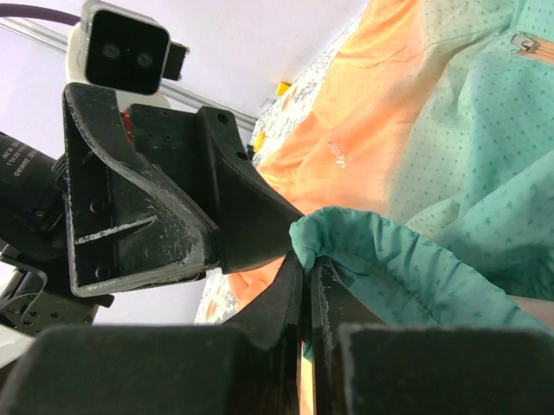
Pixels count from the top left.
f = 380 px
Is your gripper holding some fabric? Yes, a fold of fabric is pinched between your gripper's fingers.
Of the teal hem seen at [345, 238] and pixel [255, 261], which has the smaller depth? I'd say the teal hem seen at [345, 238].
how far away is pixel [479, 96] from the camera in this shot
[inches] 8.3 in, roughly.
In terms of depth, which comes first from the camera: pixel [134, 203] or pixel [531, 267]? That would be pixel [531, 267].
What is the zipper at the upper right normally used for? A zipper is normally used to open and close a gap in fabric, such as a pocket or a garment's front.
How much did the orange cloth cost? I can't tell what the orange cloth cost from the photo.
